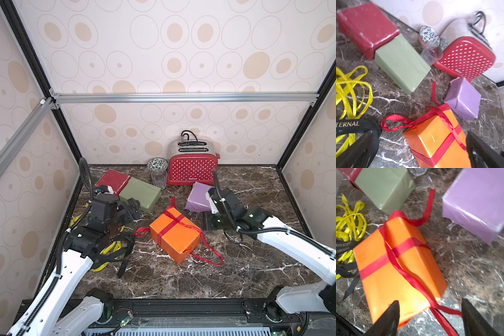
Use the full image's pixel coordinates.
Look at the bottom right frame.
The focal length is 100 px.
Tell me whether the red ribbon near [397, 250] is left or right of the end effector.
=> My answer: left.
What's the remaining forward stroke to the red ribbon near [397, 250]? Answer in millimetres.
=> 101 mm along the approach axis.
